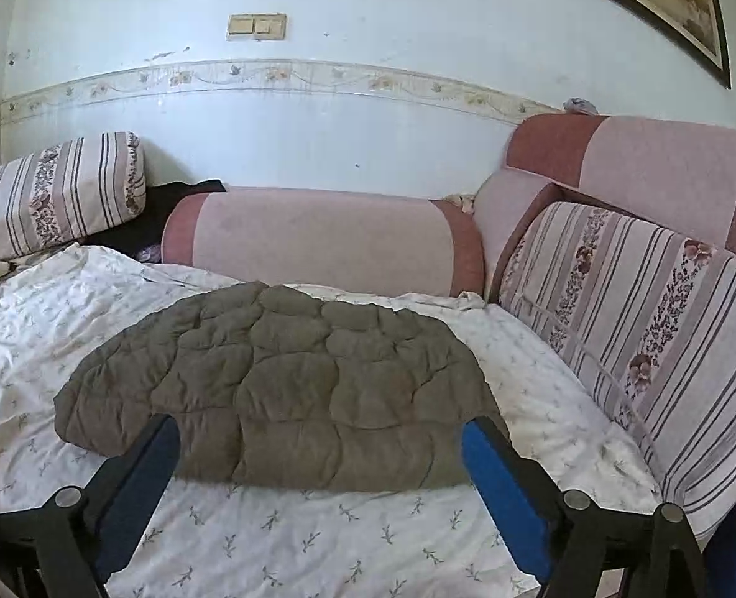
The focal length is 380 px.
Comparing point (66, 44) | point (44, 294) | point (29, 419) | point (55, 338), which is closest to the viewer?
point (29, 419)

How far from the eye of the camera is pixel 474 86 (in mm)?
1037

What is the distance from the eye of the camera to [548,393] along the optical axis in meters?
0.610

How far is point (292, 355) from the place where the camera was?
429 mm

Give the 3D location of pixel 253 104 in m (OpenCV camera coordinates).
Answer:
(-0.318, -0.575, 0.979)

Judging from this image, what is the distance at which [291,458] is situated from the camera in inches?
13.56

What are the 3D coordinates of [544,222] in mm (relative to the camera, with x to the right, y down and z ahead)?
(429, -183, 840)

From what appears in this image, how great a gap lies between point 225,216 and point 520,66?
1042 millimetres

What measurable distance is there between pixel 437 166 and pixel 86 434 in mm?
1115

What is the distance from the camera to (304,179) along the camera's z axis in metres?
1.089

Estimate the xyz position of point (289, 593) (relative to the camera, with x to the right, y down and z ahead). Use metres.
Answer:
(-0.060, 0.255, 0.254)

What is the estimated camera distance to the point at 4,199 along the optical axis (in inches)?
24.49

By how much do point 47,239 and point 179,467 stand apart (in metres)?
0.784

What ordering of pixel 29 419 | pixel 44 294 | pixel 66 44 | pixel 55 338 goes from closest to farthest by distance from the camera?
pixel 29 419 < pixel 55 338 < pixel 44 294 < pixel 66 44

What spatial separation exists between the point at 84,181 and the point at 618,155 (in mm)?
1201

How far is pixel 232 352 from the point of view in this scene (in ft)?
1.347

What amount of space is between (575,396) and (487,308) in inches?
14.50

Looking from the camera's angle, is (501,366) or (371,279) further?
(371,279)

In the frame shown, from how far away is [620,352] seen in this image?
1.734 feet

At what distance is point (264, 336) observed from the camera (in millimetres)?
450

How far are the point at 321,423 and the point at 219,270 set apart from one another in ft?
1.927

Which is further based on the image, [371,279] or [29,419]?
[371,279]

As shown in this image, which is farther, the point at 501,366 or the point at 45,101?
the point at 45,101
